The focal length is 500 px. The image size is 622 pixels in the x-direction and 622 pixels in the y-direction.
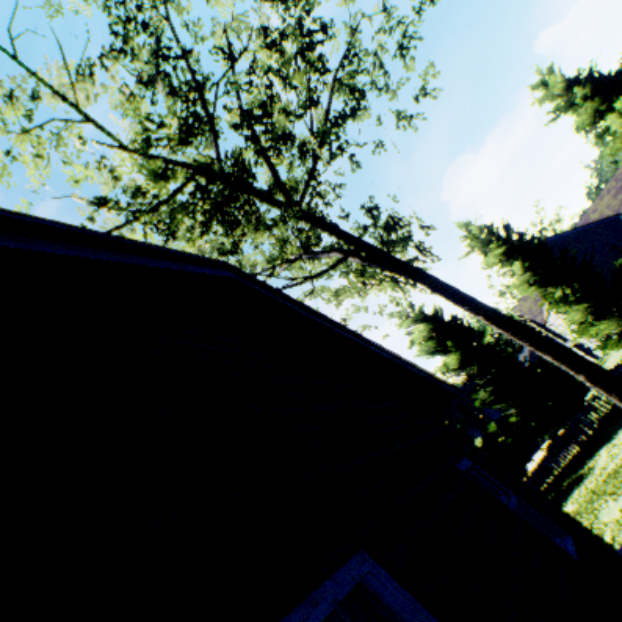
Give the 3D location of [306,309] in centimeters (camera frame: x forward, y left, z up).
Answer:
(677, 8, 1)

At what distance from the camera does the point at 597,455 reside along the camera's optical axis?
2121 centimetres

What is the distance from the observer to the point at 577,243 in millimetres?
51003

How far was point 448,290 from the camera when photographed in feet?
57.2

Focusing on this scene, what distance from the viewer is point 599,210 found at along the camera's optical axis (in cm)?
6303

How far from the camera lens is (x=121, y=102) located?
16221 millimetres

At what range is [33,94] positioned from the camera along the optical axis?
1468 cm

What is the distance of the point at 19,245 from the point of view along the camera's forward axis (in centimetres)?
219

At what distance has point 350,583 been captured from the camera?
2347mm

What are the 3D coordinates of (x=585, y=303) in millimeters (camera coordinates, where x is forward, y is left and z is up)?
(28505, -14889, 356)

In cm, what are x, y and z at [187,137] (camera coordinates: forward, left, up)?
(1591, 396, 546)

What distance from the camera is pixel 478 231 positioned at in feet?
104
